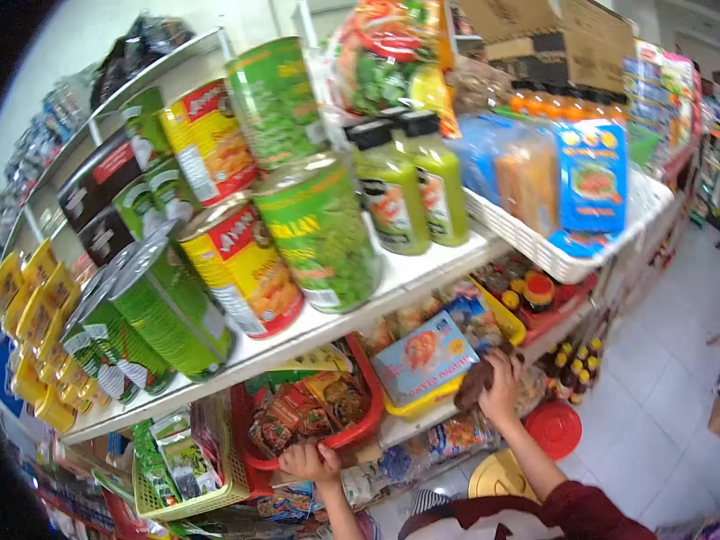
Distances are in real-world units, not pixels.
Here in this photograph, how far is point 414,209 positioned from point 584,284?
0.57 m

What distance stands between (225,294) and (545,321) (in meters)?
0.55

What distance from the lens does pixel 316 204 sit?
18.2cm

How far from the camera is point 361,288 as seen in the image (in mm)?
228

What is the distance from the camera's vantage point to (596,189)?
0.17 meters

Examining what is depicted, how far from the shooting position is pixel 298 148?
22.3 cm

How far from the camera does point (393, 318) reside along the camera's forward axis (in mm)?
563

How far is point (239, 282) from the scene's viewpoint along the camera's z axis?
0.20 m

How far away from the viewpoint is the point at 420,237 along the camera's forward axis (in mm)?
253

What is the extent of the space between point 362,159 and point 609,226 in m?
0.23

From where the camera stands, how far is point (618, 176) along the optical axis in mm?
151

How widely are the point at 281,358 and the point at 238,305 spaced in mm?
62

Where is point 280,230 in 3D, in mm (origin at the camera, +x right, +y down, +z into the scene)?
(-57, -28, 192)

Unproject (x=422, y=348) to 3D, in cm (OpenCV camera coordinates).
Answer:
(10.8, 14.1, 47.4)

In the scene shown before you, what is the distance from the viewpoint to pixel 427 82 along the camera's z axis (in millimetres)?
286

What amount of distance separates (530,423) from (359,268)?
121.0 cm

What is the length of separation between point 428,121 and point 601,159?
15.9cm

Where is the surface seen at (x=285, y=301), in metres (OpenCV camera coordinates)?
(-0.063, 0.026, 0.228)
